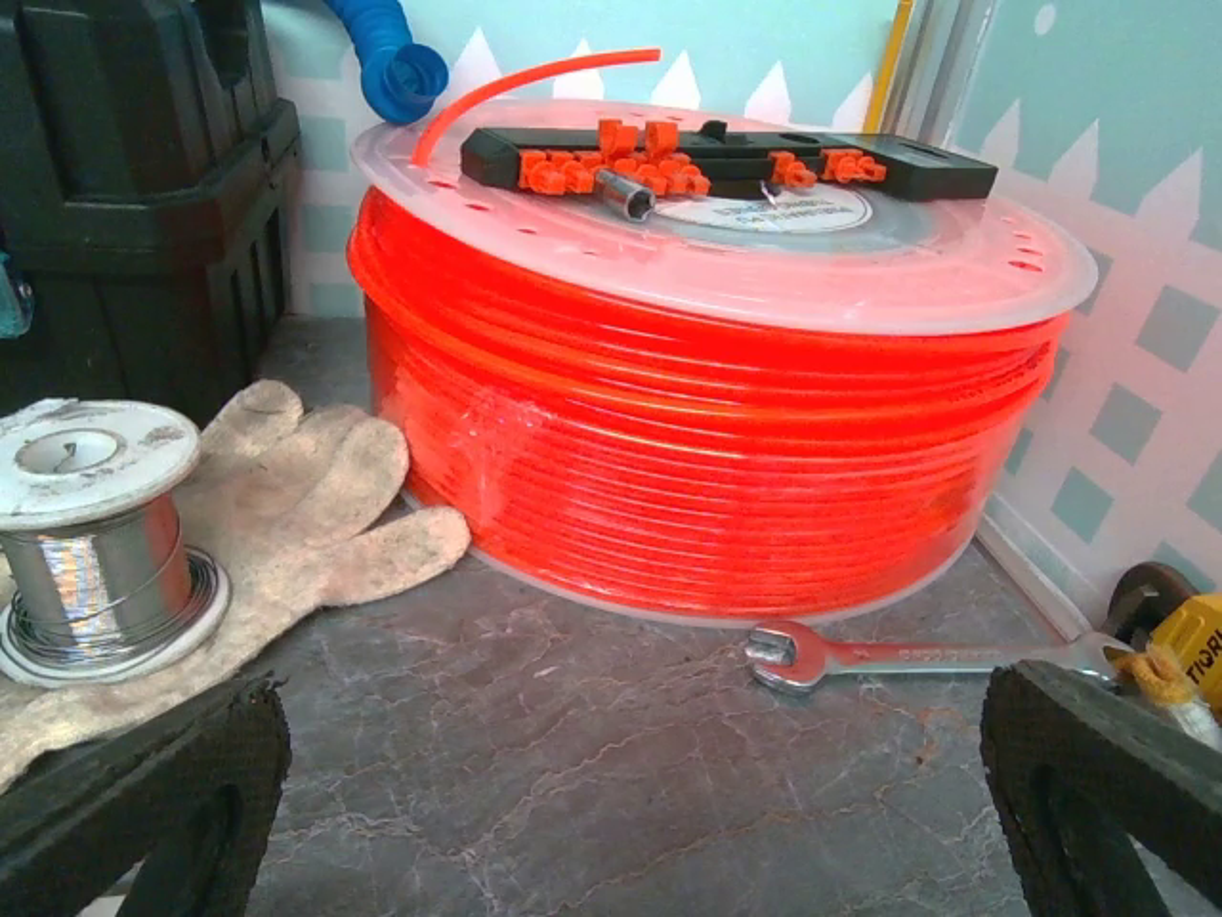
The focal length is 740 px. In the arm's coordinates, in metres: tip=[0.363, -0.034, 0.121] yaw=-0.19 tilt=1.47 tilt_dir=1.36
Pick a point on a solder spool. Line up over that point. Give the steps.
Solder spool: pixel (117, 600)
Going straight down, the gripper lands: below the image
Gap right in the image ≈ -0.133 m
Gap up in the image ≈ 0.089 m
Image right, in the arm's axes = (cos(yaw), sin(yaw)) = (cos(-0.19), sin(-0.19)) = (0.982, -0.189)
Image up, in the arm's axes = (-sin(yaw), cos(yaw)) = (0.189, 0.982)
Move = gap right × image right + gap up × image up = -0.133 × (0.982, -0.189) + 0.089 × (0.189, 0.982) = (-0.114, 0.113) m
Target = tip + move = (0.363, -0.034) + (-0.114, 0.113) = (0.249, 0.079) m
Length of the move = √((-0.114)² + 0.113²) = 0.161 m
Lined up before the move (within 0.02 m)? 0.161 ≥ 0.02, so no
